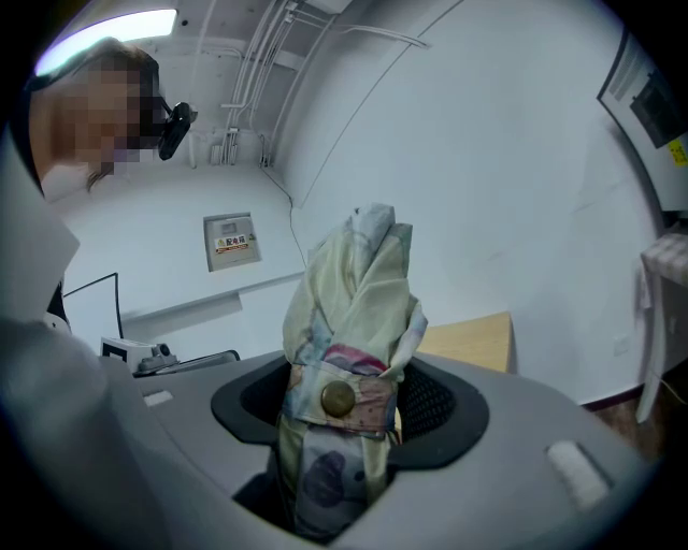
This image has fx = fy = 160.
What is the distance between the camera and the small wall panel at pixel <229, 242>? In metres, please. about 1.270 m
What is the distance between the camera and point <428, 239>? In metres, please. about 0.705 m
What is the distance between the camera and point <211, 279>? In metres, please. about 1.083 m
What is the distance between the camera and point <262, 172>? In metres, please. about 1.669 m
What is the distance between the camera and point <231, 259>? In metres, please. about 1.241 m
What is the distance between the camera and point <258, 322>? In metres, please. about 1.222 m
